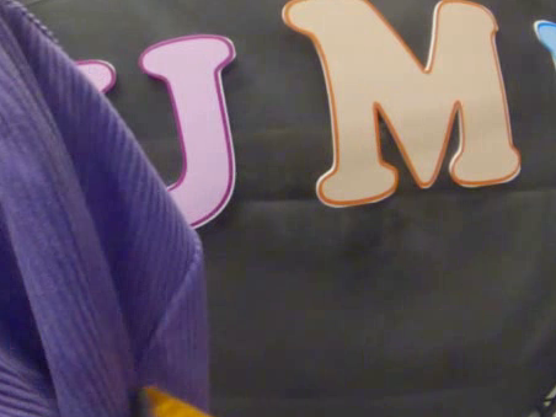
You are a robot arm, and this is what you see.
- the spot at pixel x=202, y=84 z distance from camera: 46.8 cm
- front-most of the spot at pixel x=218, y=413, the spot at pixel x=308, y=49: the spot at pixel x=308, y=49
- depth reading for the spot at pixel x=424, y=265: 53.4 cm
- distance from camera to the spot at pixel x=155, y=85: 47.3 cm
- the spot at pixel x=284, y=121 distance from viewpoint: 48.1 cm
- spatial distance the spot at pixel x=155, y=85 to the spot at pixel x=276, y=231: 26.3 cm
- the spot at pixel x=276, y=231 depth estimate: 51.1 cm
